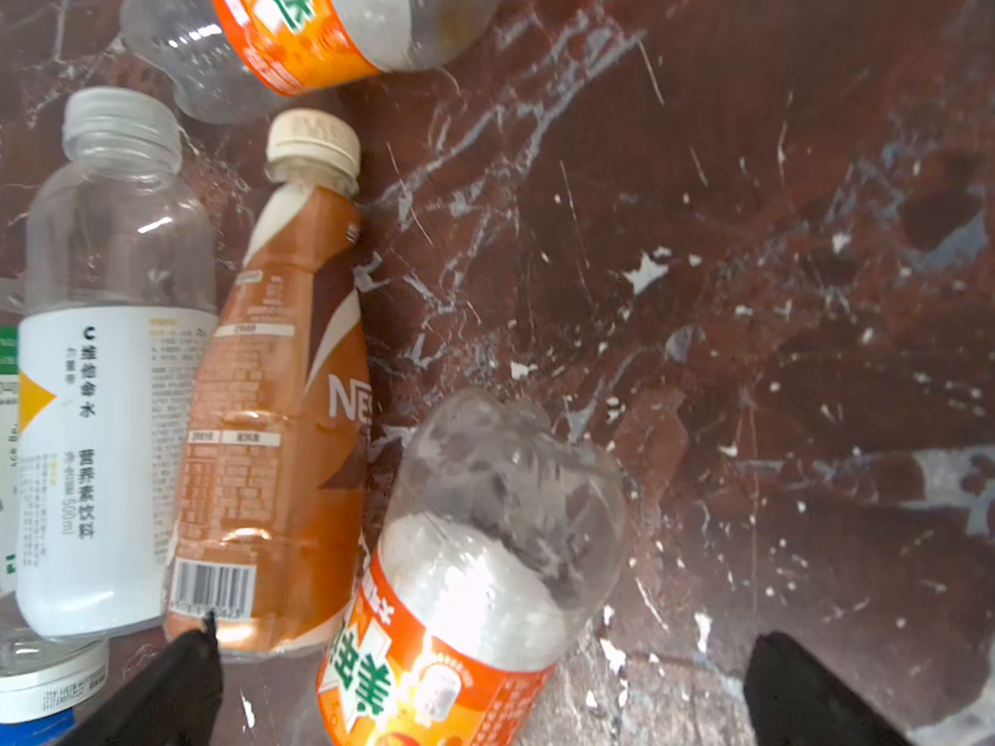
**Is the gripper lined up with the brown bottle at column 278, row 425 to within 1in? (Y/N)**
N.

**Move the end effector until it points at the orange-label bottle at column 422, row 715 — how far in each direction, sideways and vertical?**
Left by 0.5in and down by 2.0in.

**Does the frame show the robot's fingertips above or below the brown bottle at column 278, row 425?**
Below.

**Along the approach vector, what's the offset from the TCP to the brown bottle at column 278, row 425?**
3.0in.

